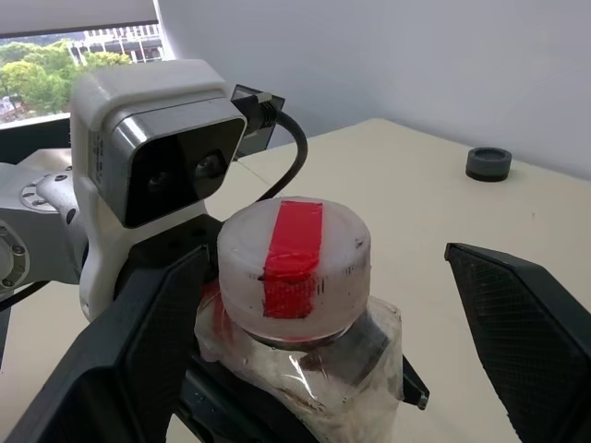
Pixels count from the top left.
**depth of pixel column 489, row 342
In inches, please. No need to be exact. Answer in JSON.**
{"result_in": 3}

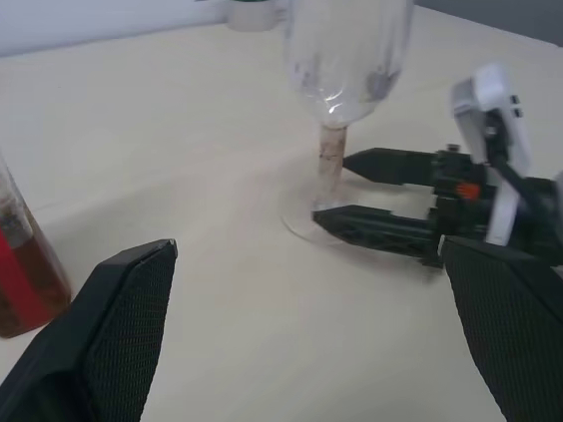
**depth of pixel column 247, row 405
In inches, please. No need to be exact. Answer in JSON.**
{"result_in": 7}

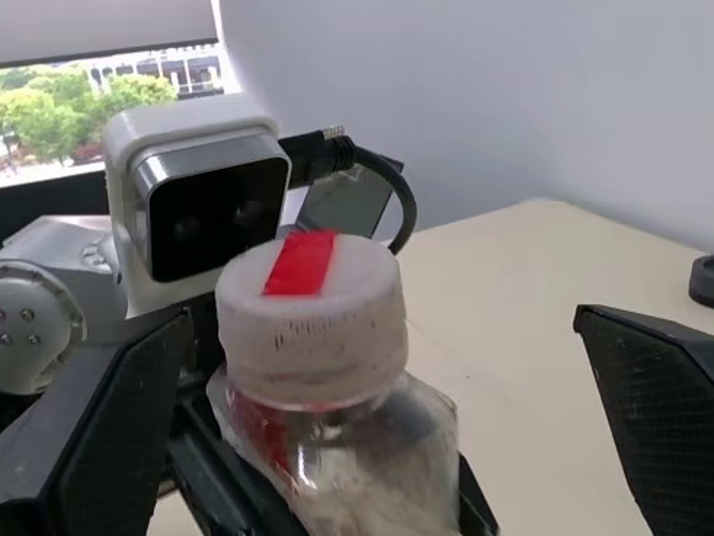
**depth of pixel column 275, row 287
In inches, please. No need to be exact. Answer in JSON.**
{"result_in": 4}

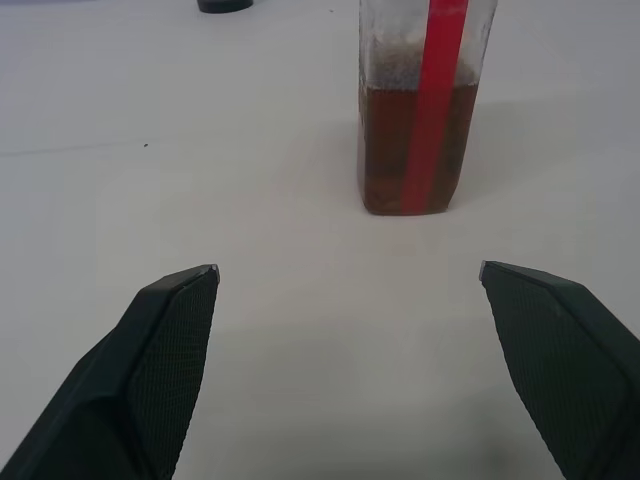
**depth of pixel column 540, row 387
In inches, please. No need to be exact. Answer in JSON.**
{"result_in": 3}

